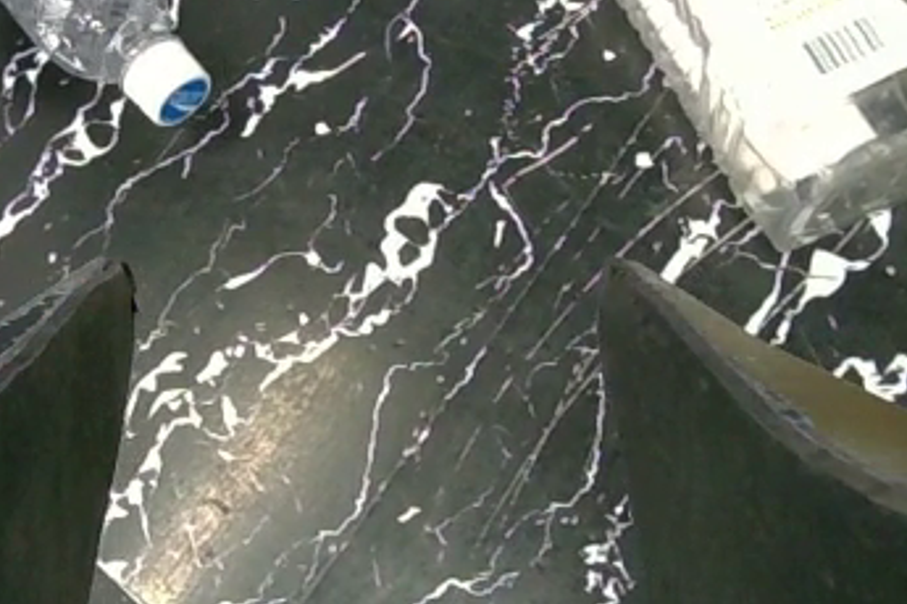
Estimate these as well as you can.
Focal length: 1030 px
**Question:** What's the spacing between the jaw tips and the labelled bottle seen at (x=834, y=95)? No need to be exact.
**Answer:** Approximately 231 mm.

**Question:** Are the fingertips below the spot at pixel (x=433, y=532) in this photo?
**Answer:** No.

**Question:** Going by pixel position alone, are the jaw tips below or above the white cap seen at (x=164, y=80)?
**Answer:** In the picture, the jaw tips are below the white cap seen at (x=164, y=80).

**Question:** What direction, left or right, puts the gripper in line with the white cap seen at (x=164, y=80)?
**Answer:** I'm going with left.

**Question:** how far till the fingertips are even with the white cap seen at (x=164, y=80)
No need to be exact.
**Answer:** 216 mm or so.

